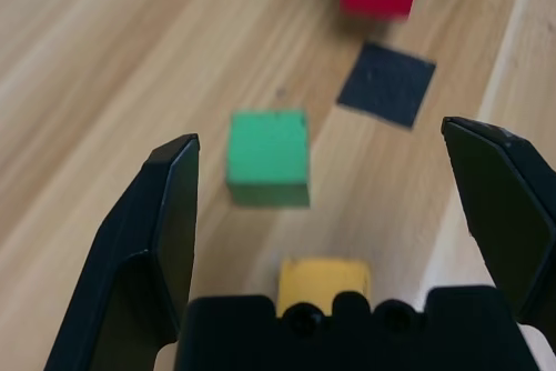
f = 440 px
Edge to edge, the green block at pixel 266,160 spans 41 mm.
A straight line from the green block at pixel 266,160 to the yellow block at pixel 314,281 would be 62 mm long.
